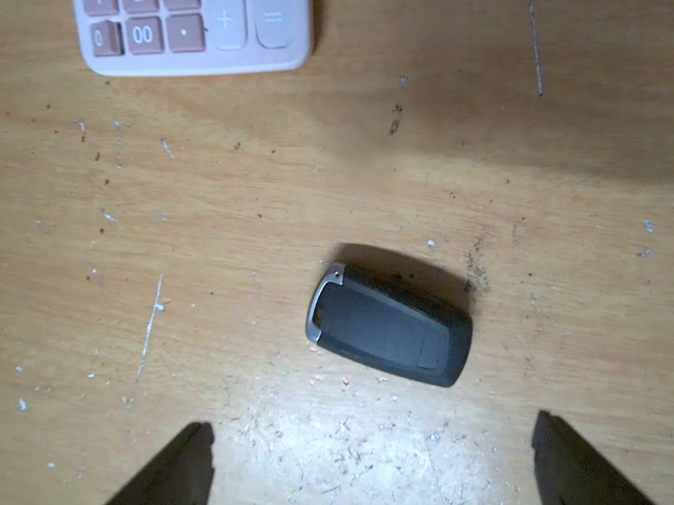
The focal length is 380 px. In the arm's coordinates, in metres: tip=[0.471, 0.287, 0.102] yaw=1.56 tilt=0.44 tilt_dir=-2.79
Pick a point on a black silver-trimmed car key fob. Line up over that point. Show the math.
Black silver-trimmed car key fob: pixel (404, 332)
Where the gripper would land: (393, 338)
Gap right in the picture ≈ 0.005 m
Gap up in the picture ≈ 0.003 m
Picture right, in the arm's axes = (cos(yaw), sin(yaw)) = (cos(1.56), sin(1.56)) = (0.011, 1.000)
Picture up, in the arm's axes = (-sin(yaw), cos(yaw)) = (-1.000, 0.011)
Move = gap right · picture right + gap up · picture up = 0.005 · (0.011, 1.000) + 0.003 · (-1.000, 0.011) = (-0.003, 0.005) m
New position = tip + move = (0.471, 0.287) + (-0.003, 0.005) = (0.468, 0.292) m
Length of the move = √((-0.003)² + 0.005²) = 0.006 m
Already lined up (within 0.02 m)? 0.006 < 0.02, so yes
